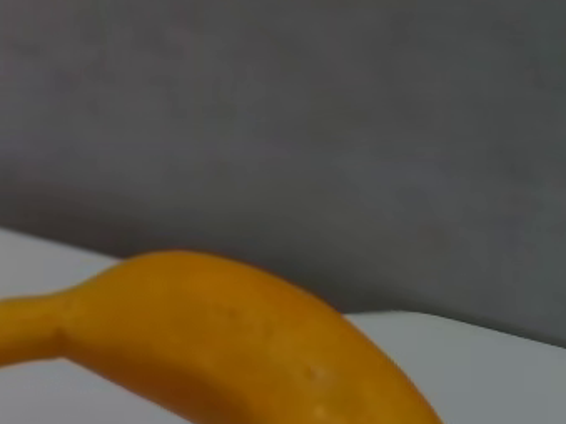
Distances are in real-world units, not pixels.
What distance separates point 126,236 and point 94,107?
0.08 metres

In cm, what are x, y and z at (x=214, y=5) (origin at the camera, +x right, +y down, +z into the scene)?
(-3.3, -10.0, 49.4)

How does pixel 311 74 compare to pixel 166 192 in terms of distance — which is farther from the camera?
pixel 166 192

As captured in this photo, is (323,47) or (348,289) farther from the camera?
(348,289)

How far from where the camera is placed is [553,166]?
1.581ft

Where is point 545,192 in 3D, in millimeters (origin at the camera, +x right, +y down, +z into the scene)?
(123, -9, 490)

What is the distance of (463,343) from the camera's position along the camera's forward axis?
1.713 feet

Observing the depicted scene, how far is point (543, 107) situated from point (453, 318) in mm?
128

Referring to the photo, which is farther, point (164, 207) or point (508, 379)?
point (164, 207)

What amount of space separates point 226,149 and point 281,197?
0.127 ft

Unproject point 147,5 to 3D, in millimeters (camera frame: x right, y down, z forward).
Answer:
(-67, -102, 504)

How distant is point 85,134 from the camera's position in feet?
1.82

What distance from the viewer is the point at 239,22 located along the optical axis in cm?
49.4

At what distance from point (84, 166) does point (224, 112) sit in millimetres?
96

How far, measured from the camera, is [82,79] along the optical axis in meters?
0.54

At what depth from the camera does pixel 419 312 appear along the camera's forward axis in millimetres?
545

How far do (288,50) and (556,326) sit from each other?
19.5cm

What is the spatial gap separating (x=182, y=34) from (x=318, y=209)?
0.374 feet

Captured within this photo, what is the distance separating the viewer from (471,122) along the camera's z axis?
1.587ft

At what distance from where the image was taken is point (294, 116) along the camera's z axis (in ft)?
1.67

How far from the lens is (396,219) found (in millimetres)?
521
